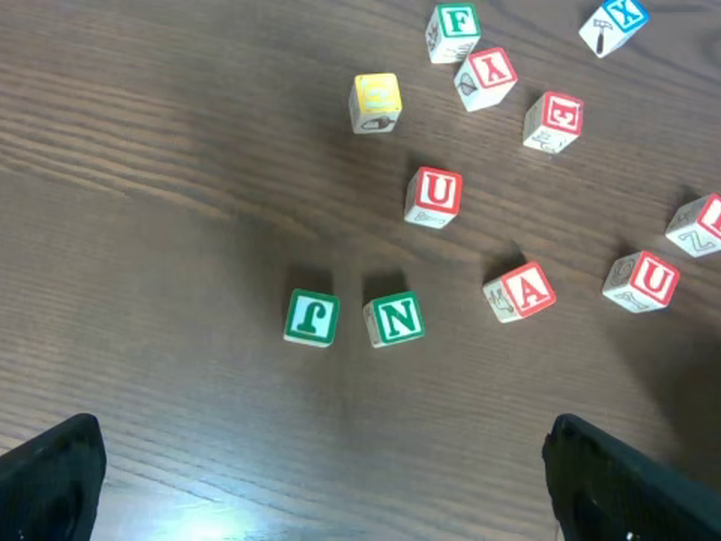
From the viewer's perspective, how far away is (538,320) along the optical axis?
14.17 inches

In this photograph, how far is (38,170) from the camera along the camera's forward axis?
0.321 metres

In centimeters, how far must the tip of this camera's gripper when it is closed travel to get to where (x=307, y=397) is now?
23.2

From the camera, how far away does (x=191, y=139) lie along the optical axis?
0.346 meters

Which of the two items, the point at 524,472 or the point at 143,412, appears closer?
the point at 143,412

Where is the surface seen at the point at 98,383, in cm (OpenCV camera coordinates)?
(-16.8, 7.3, 29.8)

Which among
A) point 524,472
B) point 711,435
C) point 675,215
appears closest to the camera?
point 524,472

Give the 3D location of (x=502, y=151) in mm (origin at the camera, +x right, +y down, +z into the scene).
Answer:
(108, -92, 386)

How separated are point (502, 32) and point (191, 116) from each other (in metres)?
0.263

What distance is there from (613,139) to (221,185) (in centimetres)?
31.0

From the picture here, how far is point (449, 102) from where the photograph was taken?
1.275 feet

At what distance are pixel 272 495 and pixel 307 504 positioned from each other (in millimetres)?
23

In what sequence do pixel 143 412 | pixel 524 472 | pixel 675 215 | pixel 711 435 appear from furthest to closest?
pixel 675 215
pixel 711 435
pixel 524 472
pixel 143 412

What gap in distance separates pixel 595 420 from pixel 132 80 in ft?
1.352

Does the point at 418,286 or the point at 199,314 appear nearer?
the point at 199,314

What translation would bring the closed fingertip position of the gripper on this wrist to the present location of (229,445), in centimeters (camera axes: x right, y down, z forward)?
(-7.5, 7.8, 21.0)

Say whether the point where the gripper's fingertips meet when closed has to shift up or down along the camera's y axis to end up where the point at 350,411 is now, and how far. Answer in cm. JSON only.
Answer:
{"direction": "down", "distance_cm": 5.9}

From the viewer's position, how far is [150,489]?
0.954ft

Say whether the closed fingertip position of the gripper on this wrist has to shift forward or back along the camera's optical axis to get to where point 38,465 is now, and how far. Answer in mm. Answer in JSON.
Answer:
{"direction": "back", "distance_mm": 23}

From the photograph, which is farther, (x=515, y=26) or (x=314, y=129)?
(x=515, y=26)

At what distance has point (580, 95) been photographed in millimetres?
410

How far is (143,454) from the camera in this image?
0.294m

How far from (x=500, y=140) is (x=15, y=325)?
0.370 m

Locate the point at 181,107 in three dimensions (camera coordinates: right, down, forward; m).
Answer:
(-0.133, -0.120, 0.350)

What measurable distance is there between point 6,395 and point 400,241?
278 millimetres

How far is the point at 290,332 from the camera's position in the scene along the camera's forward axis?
0.975 feet

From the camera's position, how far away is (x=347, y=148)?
1.198 ft
